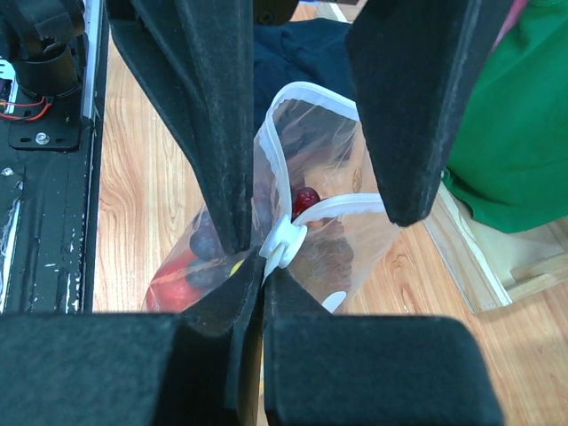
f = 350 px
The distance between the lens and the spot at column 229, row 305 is 8.4 centimeters.
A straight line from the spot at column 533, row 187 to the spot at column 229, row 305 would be 52.0 centimeters long.
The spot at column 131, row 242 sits 37.9 centimeters from the camera.
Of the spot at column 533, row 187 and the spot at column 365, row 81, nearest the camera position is the spot at column 365, row 81.
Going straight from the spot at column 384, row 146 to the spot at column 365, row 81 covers 2.5 centimeters.
